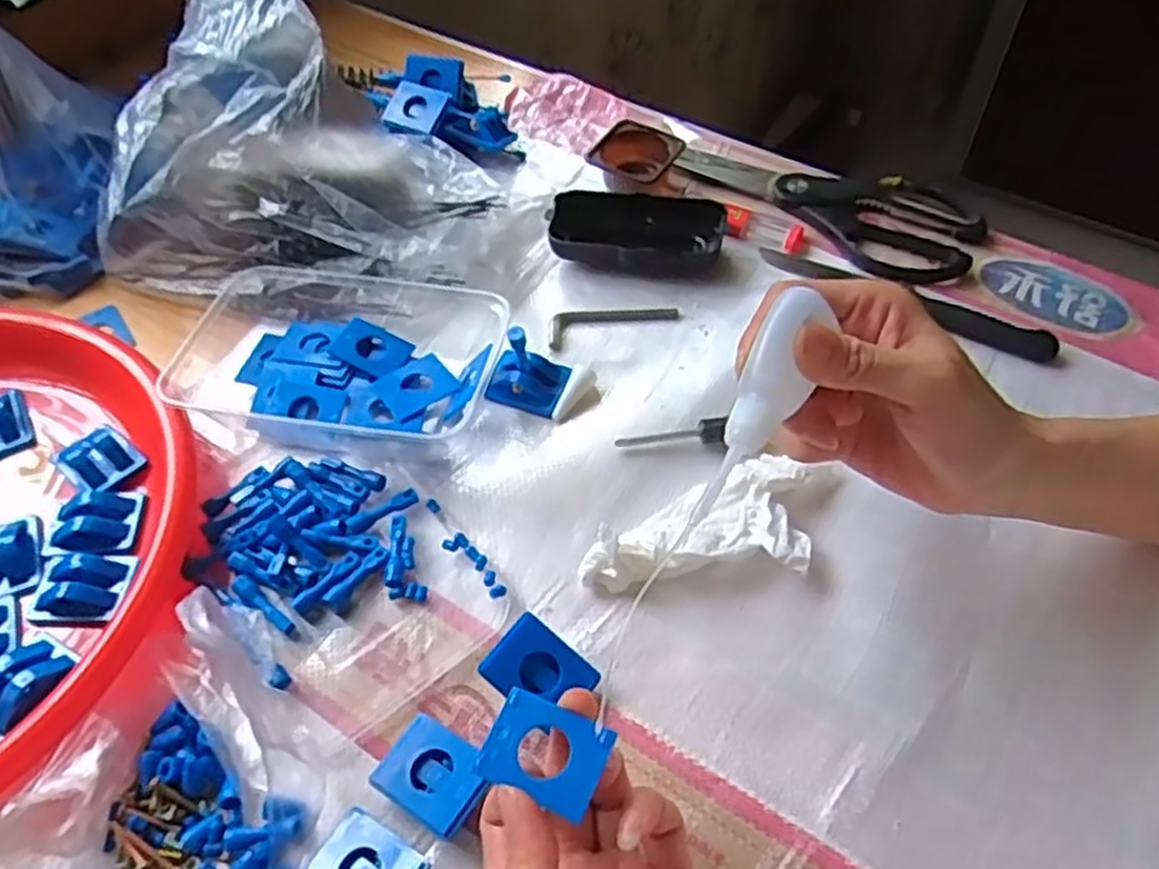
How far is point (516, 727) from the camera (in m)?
0.280
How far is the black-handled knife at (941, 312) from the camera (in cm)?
50.4
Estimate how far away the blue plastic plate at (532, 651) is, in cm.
36.5
